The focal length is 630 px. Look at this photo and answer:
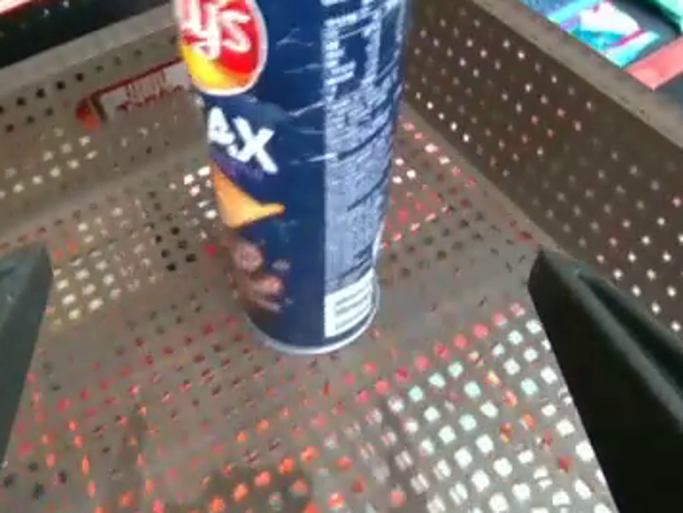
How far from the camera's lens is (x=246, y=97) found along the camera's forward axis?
0.183 metres

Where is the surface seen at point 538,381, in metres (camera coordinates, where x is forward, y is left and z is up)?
(0.306, -0.090, -0.059)

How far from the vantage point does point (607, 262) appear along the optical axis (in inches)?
13.01

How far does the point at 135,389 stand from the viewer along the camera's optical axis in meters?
0.295

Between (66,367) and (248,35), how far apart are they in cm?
21.0

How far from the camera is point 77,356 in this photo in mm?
302

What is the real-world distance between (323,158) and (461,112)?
7.78 inches

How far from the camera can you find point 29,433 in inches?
10.99

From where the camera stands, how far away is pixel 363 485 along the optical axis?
278mm

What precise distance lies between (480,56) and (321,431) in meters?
0.213

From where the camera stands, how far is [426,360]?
31.2cm

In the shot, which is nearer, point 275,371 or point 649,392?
point 649,392

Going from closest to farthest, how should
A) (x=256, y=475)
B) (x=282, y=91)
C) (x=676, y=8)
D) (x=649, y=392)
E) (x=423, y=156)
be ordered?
(x=649, y=392)
(x=282, y=91)
(x=256, y=475)
(x=423, y=156)
(x=676, y=8)

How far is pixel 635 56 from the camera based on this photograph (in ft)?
3.027

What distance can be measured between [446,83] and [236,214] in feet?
0.631

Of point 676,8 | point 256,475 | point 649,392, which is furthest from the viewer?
point 676,8

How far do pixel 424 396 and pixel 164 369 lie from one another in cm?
12.7

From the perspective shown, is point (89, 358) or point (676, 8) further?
point (676, 8)

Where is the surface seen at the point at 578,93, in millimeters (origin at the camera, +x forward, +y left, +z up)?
(312, -108, 76)

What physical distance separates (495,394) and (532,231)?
10.1 cm

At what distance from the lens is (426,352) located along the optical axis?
0.313 metres

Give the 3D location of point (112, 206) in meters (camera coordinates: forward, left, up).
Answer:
(0.350, 0.135, 0.030)
